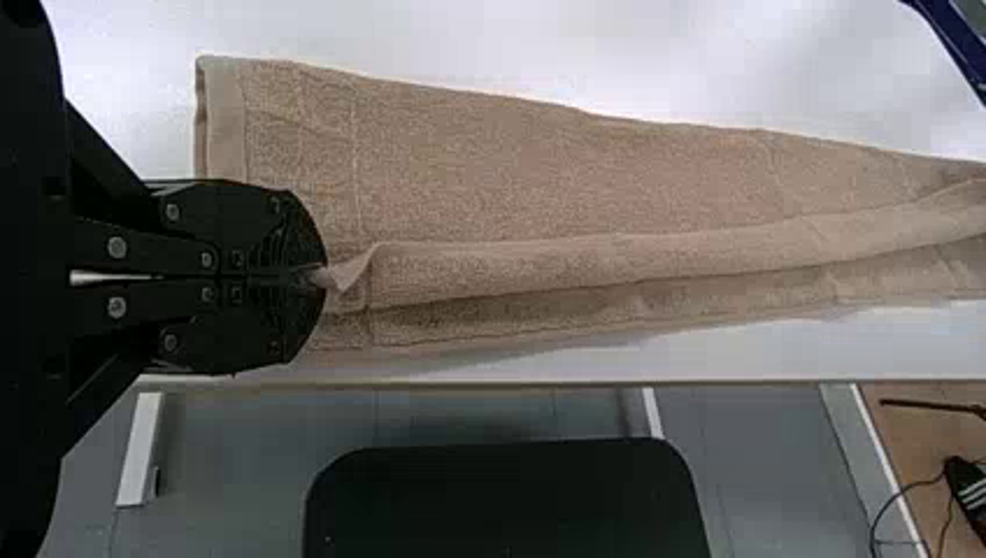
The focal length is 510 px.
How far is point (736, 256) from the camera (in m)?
0.336
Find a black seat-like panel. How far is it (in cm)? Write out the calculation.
Location: (505, 498)
Edges: (308, 497), (696, 497)
Apparent span = 696 - 308 = 388 px
True span ≈ 57.4 cm
Distance from the camera = focal length × true span / apparent span = 510 × 57.4 / 388 = 75.4 cm
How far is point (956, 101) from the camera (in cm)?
69.5
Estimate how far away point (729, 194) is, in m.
0.379
